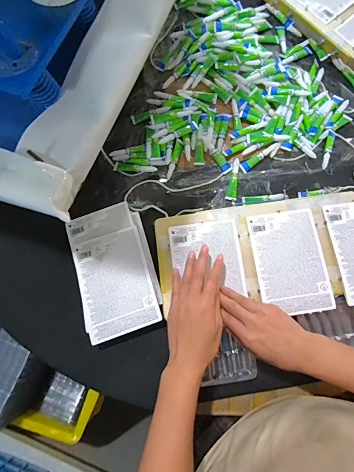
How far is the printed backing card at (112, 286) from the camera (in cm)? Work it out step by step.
Edge pixels: (97, 237), (125, 335)
True size ≈ 17.0 cm
Size in the image = √((125 - 97)² + (335 - 237)²) = 102 px
Focal length ≈ 310 px
Depth = focal length · true size / size in the image = 310 · 17.0 / 102 = 51.7 cm
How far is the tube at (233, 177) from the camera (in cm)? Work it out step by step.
Edge pixels: (238, 159), (230, 201)
True size ≈ 8.2 cm
Size in the image = √((238 - 230)² + (201 - 159)²) = 43 px
Depth = focal length · true size / size in the image = 310 · 8.2 / 43 = 59.1 cm
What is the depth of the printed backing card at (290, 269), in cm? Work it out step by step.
Edge pixels: (282, 212), (302, 314)
True size ≈ 17.4 cm
Size in the image = √((302 - 282)² + (314 - 212)²) = 104 px
Depth = focal length · true size / size in the image = 310 · 17.4 / 104 = 51.9 cm
